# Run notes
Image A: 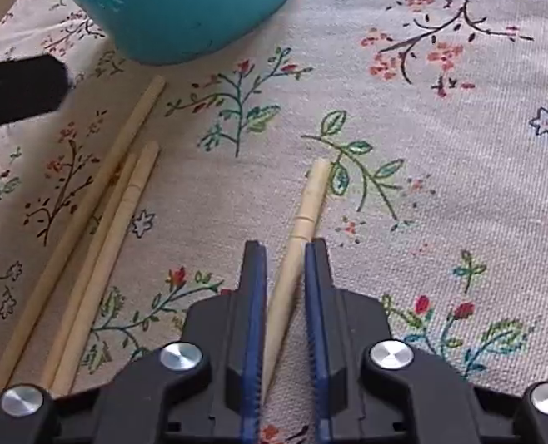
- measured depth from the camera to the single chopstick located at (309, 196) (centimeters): 14.3
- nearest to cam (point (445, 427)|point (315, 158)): point (445, 427)
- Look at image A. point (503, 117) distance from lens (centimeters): 12.9
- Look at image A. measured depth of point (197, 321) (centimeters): 9.9
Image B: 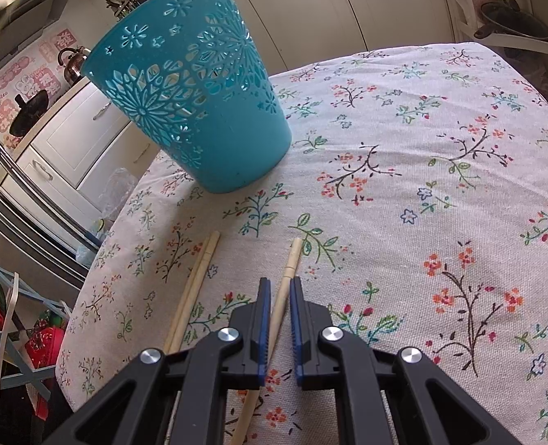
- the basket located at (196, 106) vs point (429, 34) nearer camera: basket located at (196, 106)
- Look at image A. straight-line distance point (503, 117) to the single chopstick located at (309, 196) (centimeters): 5.9
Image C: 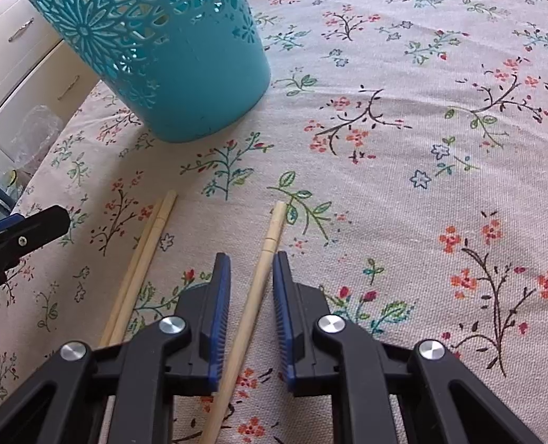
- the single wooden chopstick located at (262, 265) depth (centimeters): 13.6
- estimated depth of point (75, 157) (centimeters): 24.9
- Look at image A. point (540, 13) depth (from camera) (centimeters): 13.8
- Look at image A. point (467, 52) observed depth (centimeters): 14.3
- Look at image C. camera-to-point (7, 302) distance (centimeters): 17.9
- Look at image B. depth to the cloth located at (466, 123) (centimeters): 13.4
